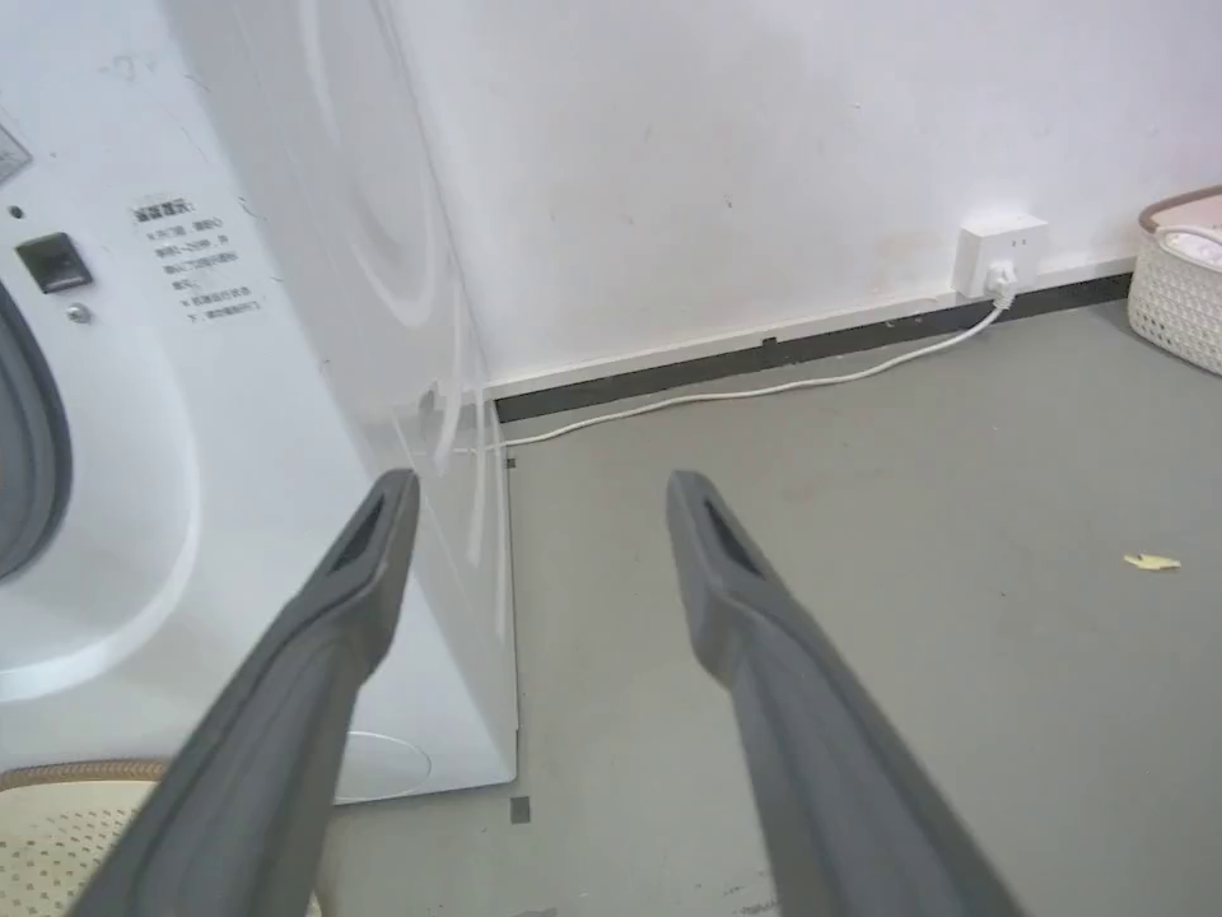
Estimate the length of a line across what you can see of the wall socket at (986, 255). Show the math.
Actual size ≈ 10.4 cm
Endpoints: (957, 255), (1041, 255)
Size in pixels = 1041 − 957 = 84 px
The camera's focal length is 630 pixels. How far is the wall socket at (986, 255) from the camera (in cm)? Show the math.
Distance = focal length × actual size / size in pixels = 630 × 10.4 / 84 = 78.0 cm
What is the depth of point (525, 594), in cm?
69.0
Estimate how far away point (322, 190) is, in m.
0.299
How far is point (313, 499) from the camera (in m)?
0.306
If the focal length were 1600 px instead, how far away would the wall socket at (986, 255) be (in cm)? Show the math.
Distance = focal length × actual size / size in pixels = 1600 × 10.4 / 84 = 198.1 cm
